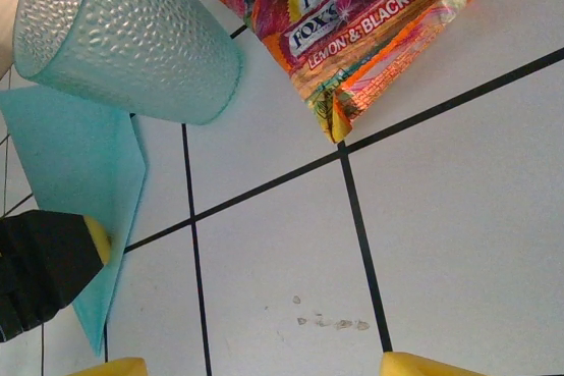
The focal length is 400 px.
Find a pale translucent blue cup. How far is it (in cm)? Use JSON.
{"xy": [131, 45], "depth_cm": 16.6}
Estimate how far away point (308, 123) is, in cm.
19.3
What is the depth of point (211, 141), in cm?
23.7
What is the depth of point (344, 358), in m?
0.166
